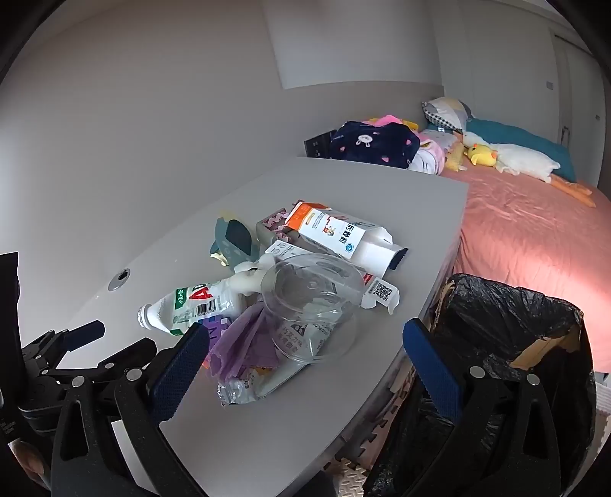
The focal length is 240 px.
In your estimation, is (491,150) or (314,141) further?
(491,150)

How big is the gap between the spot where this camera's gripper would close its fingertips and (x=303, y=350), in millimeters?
81

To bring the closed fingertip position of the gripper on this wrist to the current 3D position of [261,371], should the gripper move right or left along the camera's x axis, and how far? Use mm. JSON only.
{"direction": "left", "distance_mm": 37}

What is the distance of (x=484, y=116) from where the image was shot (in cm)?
173.4

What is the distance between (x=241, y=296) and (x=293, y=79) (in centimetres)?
64.9

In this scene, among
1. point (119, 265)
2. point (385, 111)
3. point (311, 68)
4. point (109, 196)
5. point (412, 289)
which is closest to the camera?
point (412, 289)

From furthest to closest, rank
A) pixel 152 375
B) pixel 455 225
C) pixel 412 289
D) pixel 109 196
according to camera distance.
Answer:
pixel 109 196 → pixel 455 225 → pixel 412 289 → pixel 152 375

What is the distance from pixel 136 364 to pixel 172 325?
0.115 m

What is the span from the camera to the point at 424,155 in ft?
2.530

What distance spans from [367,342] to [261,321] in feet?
0.328

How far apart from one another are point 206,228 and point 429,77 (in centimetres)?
223.7

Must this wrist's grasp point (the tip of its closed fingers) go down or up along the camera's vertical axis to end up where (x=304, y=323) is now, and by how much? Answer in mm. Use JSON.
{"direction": "down", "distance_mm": 23}

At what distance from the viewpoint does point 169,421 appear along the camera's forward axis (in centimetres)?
16.1

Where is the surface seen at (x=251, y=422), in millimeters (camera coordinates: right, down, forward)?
(-47, 142, 161)

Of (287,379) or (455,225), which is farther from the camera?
(455,225)

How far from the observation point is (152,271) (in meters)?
0.362

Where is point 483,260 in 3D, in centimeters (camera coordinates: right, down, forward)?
(65.7, 1.2, 68.6)

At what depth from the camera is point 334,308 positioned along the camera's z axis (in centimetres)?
21.9

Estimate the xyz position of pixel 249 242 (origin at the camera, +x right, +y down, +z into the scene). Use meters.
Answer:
(-0.080, -0.021, 0.326)

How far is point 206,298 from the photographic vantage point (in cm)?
24.1

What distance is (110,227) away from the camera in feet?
1.152

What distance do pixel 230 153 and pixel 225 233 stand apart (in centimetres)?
32.8

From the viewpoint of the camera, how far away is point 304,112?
63.2cm

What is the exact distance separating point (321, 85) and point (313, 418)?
854 millimetres

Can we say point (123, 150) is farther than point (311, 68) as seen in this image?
No

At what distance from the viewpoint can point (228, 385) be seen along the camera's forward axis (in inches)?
5.83

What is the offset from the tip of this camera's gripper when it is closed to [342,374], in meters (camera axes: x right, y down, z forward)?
(0.031, 0.065, 0.056)
